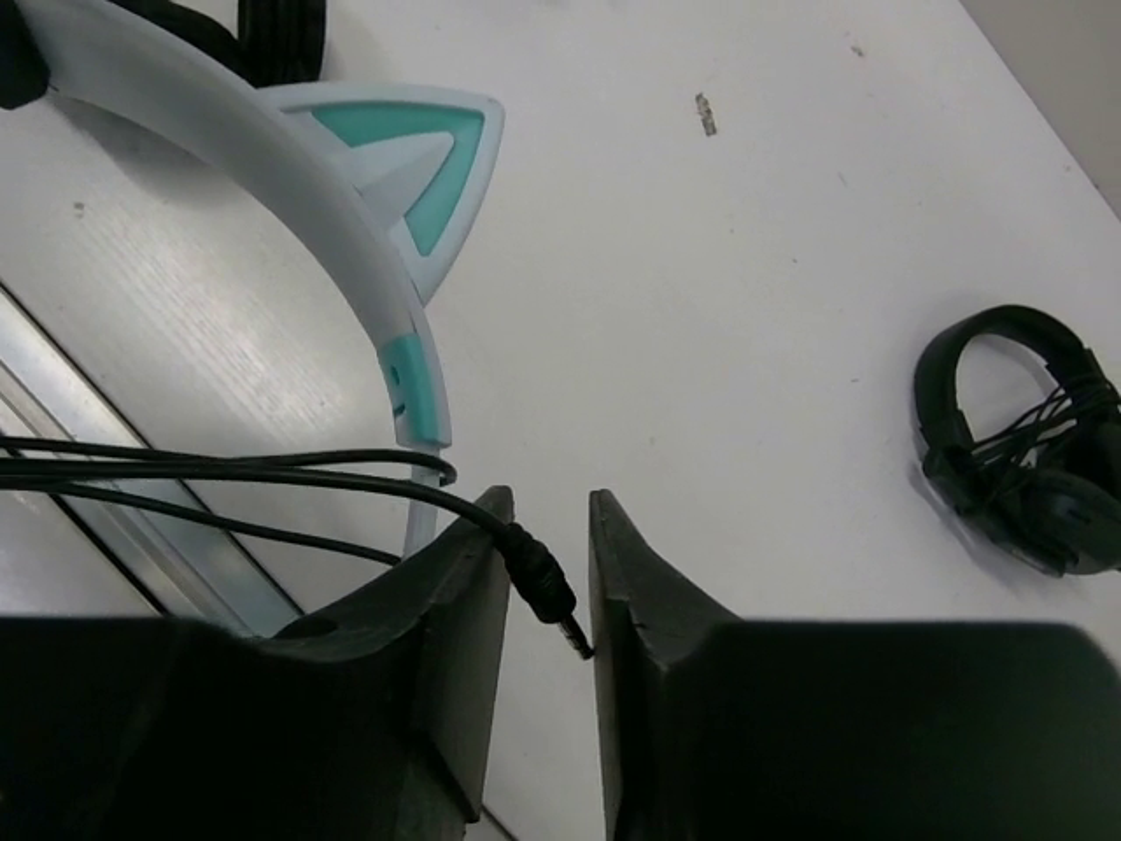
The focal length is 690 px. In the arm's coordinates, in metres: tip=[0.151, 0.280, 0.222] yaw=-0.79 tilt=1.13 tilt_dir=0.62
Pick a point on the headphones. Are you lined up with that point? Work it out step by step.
Headphones: pixel (1053, 508)
Going straight down, the gripper lands at: (430, 544)
Offset right in the image ~ 0.376 m
Offset up in the image ~ 0.027 m
Image right, in the arm's axes = (cos(yaw), sin(yaw)) = (cos(-0.79), sin(-0.79)) = (0.704, -0.710)
Image up, in the arm's axes = (-sin(yaw), cos(yaw)) = (0.710, 0.704)
Move = offset right * image right + offset up * image up = 0.376 * (0.704, -0.710) + 0.027 * (0.710, 0.704) = (0.284, -0.248) m
Target = tip + move = (0.151, 0.280) + (0.284, -0.248) = (0.435, 0.032) m
Length of the move = sqrt(0.284**2 + (-0.248)**2) = 0.377 m
Lined up (within 0.02 m)? 0.377 >= 0.02, so no
